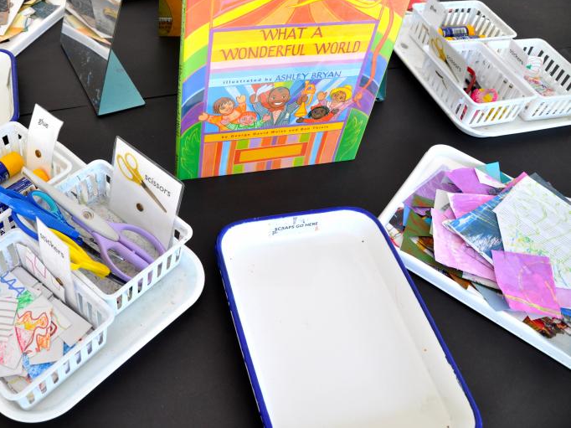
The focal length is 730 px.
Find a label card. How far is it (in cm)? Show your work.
Pixel: (144, 193)
Endpoints: (116, 137), (170, 244)
Span in the image = sqrt((170 - 116)^2 + (244 - 137)^2) = 120 px
True span ≈ 12.7 cm
Depth = focal length * true span / span in the image = 730 * 12.7 / 120 = 77.3 cm
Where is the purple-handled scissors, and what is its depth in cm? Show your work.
Pixel: (103, 229)
Endpoints: (23, 172), (150, 262)
Span in the image = sqrt((150 - 23)^2 + (262 - 172)^2) = 156 px
True span ≈ 16.5 cm
Depth = focal length * true span / span in the image = 730 * 16.5 / 156 = 77.2 cm
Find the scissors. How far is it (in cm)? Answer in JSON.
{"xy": [53, 222], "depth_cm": 75.1}
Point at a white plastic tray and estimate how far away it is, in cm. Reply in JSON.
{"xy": [126, 331], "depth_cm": 75.5}
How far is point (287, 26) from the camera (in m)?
0.80
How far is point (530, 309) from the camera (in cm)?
77.7
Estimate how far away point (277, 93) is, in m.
0.85
